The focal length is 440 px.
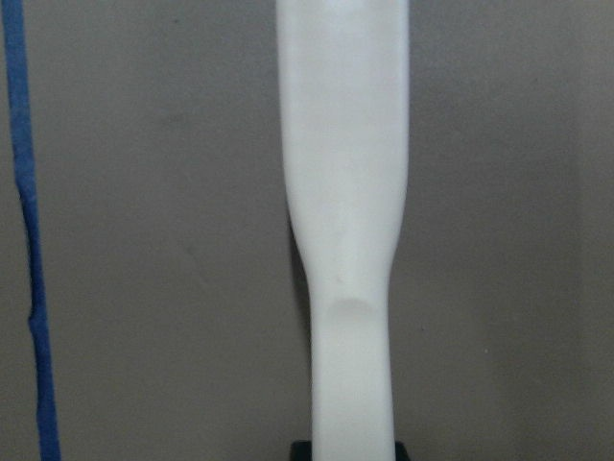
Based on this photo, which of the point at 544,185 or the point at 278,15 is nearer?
the point at 278,15

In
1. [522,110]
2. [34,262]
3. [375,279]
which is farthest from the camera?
[34,262]

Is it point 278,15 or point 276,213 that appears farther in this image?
point 276,213

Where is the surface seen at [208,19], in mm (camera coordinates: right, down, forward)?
(-41, -86, 181)

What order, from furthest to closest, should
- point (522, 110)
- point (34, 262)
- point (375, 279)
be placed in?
point (34, 262), point (522, 110), point (375, 279)

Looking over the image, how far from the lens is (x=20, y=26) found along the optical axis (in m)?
0.188

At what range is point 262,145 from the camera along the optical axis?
185 mm

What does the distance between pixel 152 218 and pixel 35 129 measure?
0.210ft

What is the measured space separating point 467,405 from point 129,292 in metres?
0.155

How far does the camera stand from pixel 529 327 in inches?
7.28

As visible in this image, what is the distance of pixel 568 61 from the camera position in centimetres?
17.3

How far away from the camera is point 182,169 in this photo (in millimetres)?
189

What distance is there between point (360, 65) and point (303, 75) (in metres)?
0.019

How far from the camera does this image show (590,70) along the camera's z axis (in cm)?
17.3

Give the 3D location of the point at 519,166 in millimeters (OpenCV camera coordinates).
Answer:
(85, -25, 179)

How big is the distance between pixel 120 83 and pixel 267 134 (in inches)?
2.60

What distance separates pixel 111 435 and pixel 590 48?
261 mm

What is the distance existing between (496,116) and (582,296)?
0.269 feet

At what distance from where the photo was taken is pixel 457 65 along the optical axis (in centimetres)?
17.6

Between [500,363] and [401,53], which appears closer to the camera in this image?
[401,53]

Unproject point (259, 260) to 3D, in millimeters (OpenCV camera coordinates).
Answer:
(-21, 14, 191)

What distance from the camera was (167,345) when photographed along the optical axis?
197mm

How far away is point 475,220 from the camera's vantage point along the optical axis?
0.182 m
